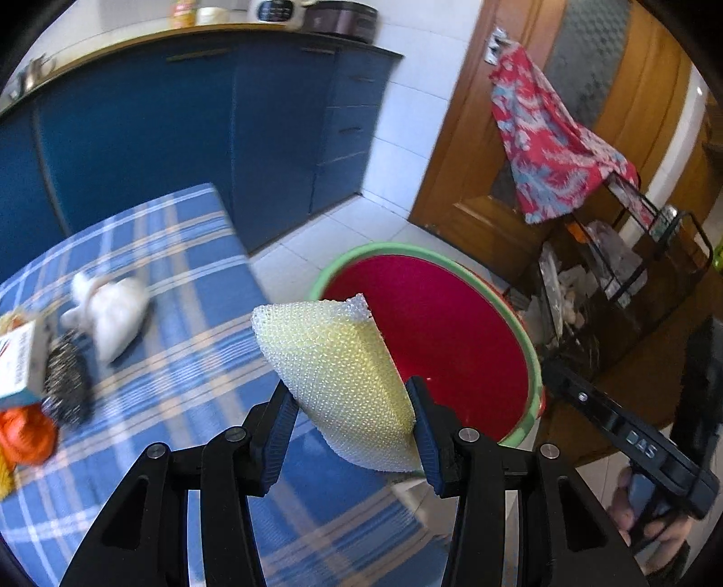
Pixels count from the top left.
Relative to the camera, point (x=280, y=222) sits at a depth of 39 inches.
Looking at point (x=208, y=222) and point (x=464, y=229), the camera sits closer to point (x=208, y=222).
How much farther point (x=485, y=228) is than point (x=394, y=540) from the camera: 39 inches.
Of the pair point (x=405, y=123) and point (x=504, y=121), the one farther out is point (x=405, y=123).
